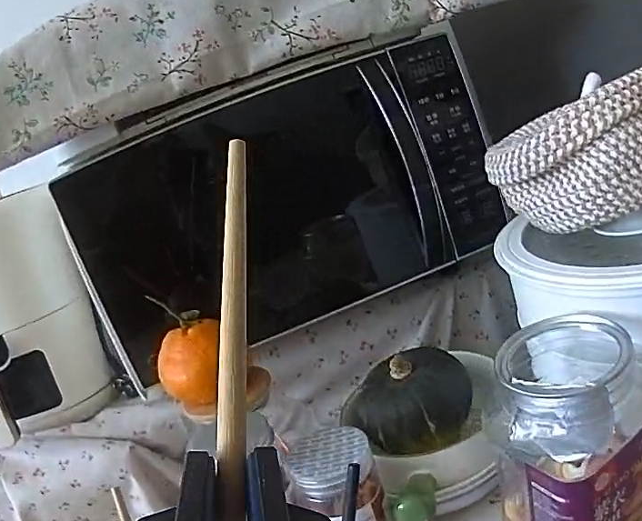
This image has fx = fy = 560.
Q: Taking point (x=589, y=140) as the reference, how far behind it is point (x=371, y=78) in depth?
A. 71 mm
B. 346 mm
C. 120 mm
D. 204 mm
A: D.
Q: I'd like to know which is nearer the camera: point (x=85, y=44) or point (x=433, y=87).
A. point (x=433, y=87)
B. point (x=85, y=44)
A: B.
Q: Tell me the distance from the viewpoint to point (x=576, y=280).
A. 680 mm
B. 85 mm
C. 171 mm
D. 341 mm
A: D.
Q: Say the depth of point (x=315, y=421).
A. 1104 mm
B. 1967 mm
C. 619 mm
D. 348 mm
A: C.
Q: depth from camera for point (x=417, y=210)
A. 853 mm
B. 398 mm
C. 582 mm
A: C.
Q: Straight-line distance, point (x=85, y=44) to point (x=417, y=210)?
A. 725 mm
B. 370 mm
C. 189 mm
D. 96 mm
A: B.
